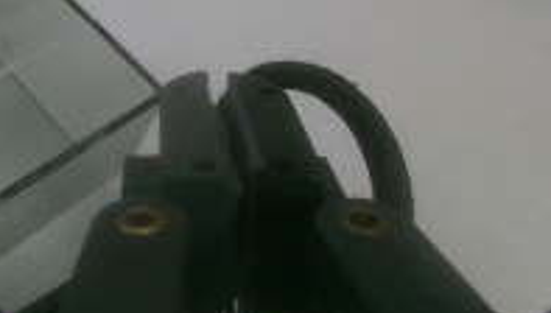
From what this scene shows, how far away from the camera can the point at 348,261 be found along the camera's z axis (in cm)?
6.8

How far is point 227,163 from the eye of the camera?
0.282 feet

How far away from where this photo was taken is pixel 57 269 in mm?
145

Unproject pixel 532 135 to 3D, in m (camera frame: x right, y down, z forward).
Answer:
(0.094, -0.009, 0.249)

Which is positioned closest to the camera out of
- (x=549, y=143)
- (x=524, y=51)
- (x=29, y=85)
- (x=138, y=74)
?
(x=138, y=74)

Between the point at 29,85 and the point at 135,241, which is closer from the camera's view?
the point at 135,241

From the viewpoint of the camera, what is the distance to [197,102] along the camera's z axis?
3.90 inches

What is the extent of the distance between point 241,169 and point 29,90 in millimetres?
102

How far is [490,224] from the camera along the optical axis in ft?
0.705

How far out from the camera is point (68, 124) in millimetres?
160

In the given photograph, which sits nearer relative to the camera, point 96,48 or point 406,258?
point 406,258

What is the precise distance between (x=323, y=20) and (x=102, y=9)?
0.086 metres

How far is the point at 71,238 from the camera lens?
15.0 cm

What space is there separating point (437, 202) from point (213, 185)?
0.472ft

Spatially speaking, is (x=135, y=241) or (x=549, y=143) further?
(x=549, y=143)

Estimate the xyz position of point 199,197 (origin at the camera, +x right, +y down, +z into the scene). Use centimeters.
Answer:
(-1.0, 0.5, 7.9)

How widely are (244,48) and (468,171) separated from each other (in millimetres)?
87

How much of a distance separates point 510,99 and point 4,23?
0.193 metres

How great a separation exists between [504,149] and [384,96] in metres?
0.048

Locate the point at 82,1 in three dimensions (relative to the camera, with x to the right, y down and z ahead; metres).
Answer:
(-0.064, -0.051, 0.190)

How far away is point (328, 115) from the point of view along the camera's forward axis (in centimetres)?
21.0

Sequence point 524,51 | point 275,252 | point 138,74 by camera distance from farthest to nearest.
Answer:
point 524,51 → point 138,74 → point 275,252

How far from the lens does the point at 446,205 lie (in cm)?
21.2
